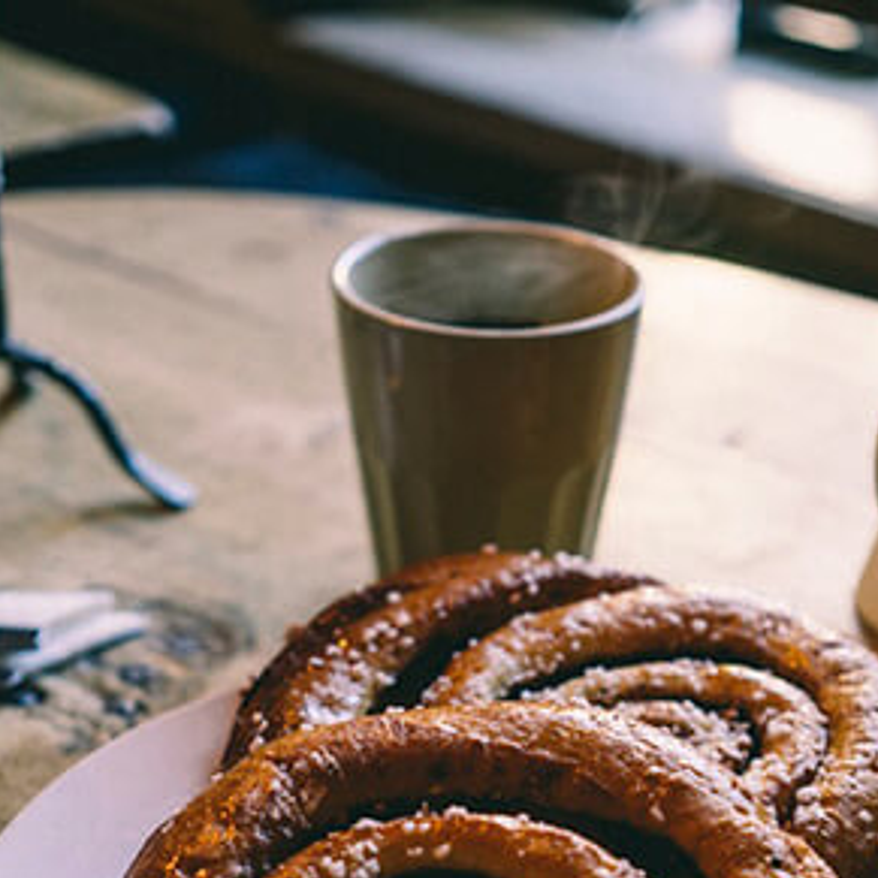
Operator: Okay, and how long is the mug rim at (487, 227)? Tell me briefly.
Robot: Measured along its longest side, the mug rim at (487, 227) is about 79 mm.
Operator: What's the distance from my viewpoint to the mug rim at (487, 227)? Tell me briefly.
Robot: In camera coordinates, the mug rim at (487, 227) has a depth of 691 mm.
